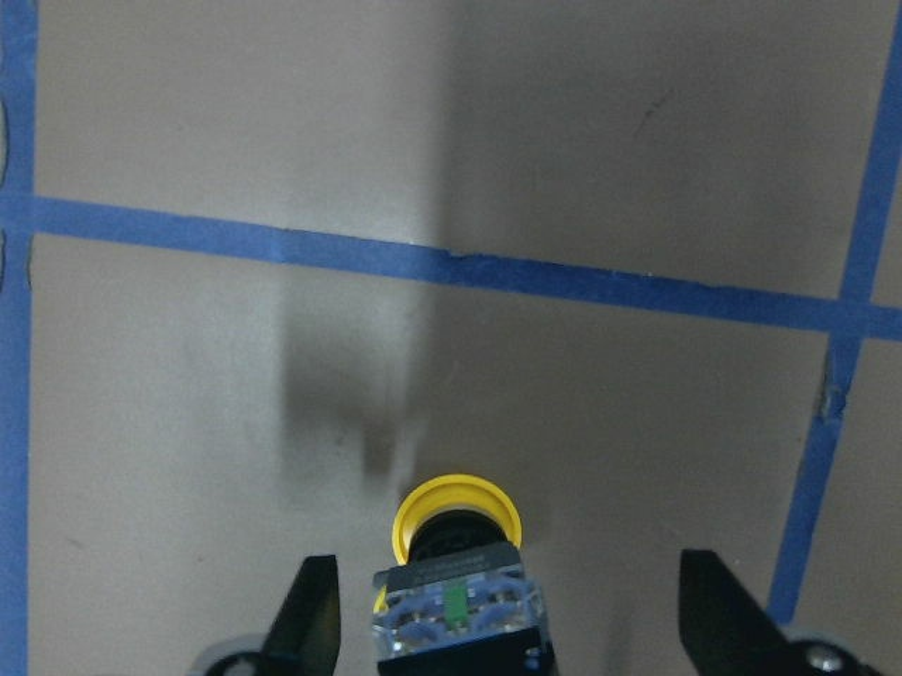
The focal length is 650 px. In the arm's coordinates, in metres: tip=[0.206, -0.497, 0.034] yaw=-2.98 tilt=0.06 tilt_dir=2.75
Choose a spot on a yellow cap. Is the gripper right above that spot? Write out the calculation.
Yellow cap: at (448, 492)
Spot straight below the gripper: (505, 574)
Error right in the image ≈ -0.013 m
Error up in the image ≈ 0.008 m
Image right, in the arm's axes = (cos(yaw), sin(yaw)) = (cos(-2.98), sin(-2.98)) = (-0.987, -0.161)
Image up, in the arm's axes = (-sin(yaw), cos(yaw)) = (0.161, -0.987)
Move = error right × image right + error up × image up = -0.013 × (-0.987, -0.161) + 0.008 × (0.161, -0.987) = (0.014, -0.006) m
Goal = tip + move = (0.206, -0.497) + (0.014, -0.006) = (0.220, -0.503) m
Length of the move = √(0.014² + (-0.006)²) = 0.015 m
Lined up (within 0.02 m)? 0.015 < 0.02, so yes
